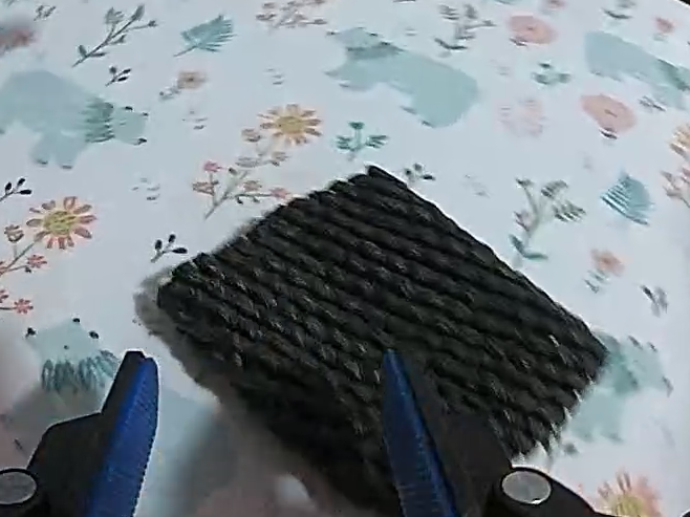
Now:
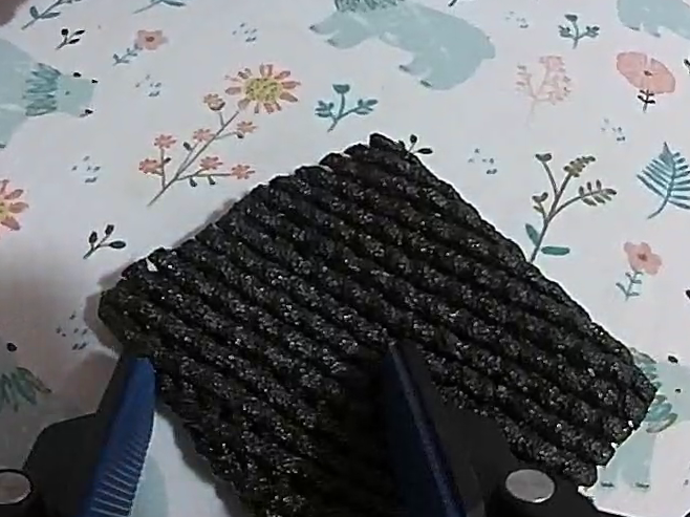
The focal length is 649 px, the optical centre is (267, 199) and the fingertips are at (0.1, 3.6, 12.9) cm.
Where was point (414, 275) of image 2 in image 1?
[410, 272]
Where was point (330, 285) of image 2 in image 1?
[341, 282]
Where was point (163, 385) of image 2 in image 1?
[213, 359]
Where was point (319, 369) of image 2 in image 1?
[334, 347]
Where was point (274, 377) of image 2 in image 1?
[303, 350]
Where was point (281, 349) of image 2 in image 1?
[305, 331]
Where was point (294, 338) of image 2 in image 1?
[313, 323]
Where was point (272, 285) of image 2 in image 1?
[294, 283]
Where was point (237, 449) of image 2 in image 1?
[290, 406]
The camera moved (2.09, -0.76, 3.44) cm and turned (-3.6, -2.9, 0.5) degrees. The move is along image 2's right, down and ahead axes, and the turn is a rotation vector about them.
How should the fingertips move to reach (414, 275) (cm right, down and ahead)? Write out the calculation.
Match in image 1: (410, 272)
Lens distortion: small
Corrected for the turn = (410, 272) rotated by (3.6, 2.9, -0.5) degrees = (445, 230)
Disparity in y = 230 - 275 = -45 px
Pixels from centre = 230 - 199 = 31 px
Depth = (focal length × move down - pixels from centre × move ahead) / disparity = (649 × (-0.76) - 31 × 3.44) / (-45) = (-493.24 - 106.64) / (-45) = -599.88 / (-45) = 13.3 cm
Right of the camera = (x - centre x) × depth / focal length = (414 - 267) × 13.3 / 649 = 3.0 cm
Down from the camera = (y - centre y) × depth / focal length = (275 - 199) × 13.3 / 649 = 1.6 cm
Offset = (right, down, depth) - fingertips = (3.0, 1.6, 13.3) - (0.1, 3.6, 12.9) = (2.9, -2.0, 0.4) cm
If I closed now, would that point be between the fingertips? no
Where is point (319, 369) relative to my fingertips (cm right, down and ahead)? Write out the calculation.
Match in image 1: (334, 347)
Lens distortion: small
Corrected for the turn = (334, 347) rotated by (3.6, 2.9, -0.5) degrees = (367, 305)
Disparity in y = 305 - 369 = -64 px
Pixels from centre = 305 - 199 = 106 px
Depth = (focal length × move down - pixels from centre × move ahead) / disparity = (649 × (-0.76) - 106 × 3.44) / (-64) = (-493.24 - 364.64) / (-64) = -857.88 / (-64) = 13.4 cm
Right of the camera = (x - centre x) × depth / focal length = (319 - 267) × 13.4 / 649 = 1.1 cm
Down from the camera = (y - centre y) × depth / focal length = (369 - 199) × 13.4 / 649 = 3.5 cm
Offset = (right, down, depth) - fingertips = (1.1, 3.5, 13.4) - (0.1, 3.6, 12.9) = (1.0, -0.1, 0.5) cm
If I closed now, would that point be between the fingertips? yes
